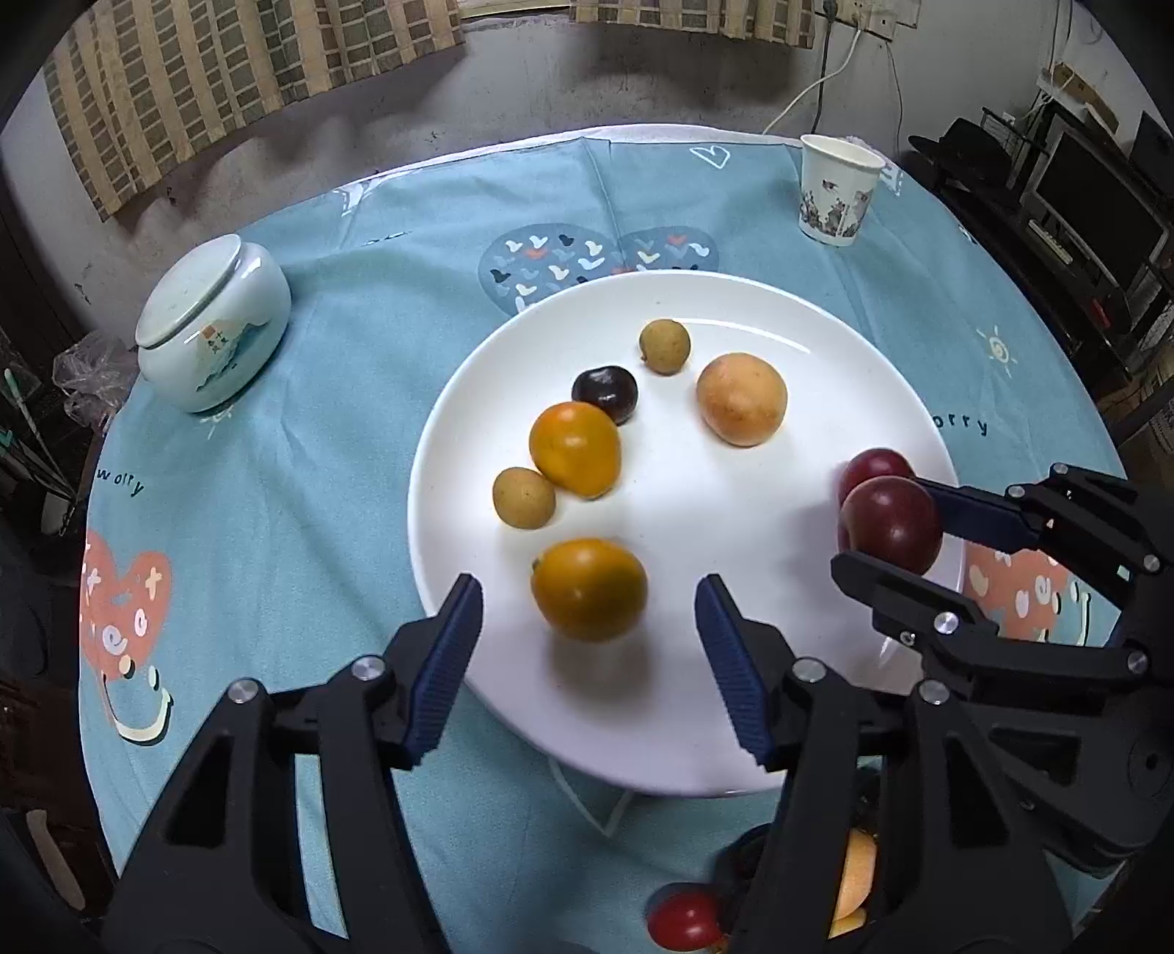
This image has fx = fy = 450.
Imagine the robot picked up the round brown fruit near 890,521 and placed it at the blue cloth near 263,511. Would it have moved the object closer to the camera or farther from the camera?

farther

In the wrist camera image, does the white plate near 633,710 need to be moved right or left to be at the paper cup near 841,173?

right

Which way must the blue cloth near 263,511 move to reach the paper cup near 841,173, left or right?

right

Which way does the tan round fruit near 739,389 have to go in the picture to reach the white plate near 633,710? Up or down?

down

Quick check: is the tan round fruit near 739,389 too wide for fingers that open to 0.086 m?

no

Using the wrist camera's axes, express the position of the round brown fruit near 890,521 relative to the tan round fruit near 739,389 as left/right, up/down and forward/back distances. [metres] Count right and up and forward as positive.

0.03, -0.05, -0.07

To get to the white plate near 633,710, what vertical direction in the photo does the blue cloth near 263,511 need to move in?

down

